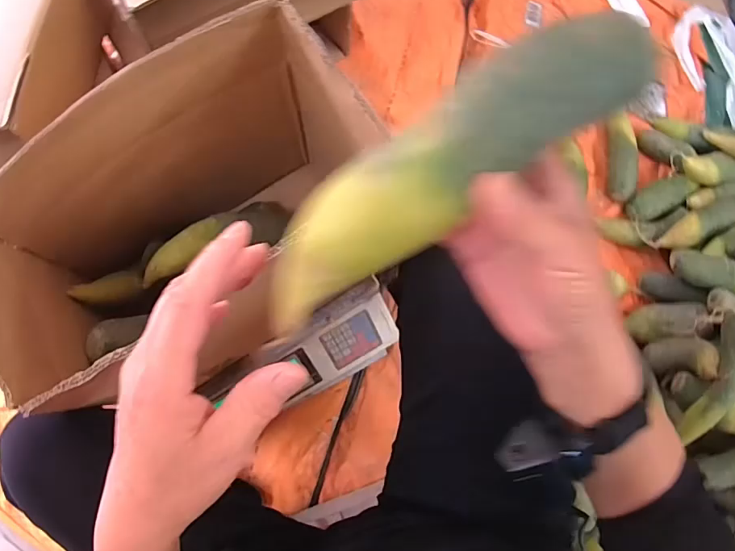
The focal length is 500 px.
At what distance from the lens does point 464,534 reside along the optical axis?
36.8cm

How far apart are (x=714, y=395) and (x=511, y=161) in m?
0.651

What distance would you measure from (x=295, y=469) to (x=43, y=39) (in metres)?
0.705

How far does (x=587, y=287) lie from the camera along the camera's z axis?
0.754ft

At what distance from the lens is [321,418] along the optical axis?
739mm

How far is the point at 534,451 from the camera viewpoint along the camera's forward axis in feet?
0.829

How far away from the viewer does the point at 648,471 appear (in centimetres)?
25.6

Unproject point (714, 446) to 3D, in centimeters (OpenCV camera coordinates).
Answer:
(58.1, 27.7, 64.0)

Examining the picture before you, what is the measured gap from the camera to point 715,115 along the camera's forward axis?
0.920 metres

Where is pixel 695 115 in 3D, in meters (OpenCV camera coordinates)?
(0.759, -0.368, 0.922)

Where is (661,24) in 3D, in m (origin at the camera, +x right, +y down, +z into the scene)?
(0.752, -0.631, 0.978)

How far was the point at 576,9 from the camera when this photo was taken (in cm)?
96.1

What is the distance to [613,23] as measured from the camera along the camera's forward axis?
181 millimetres

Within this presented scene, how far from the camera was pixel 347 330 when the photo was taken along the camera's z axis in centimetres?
71.3
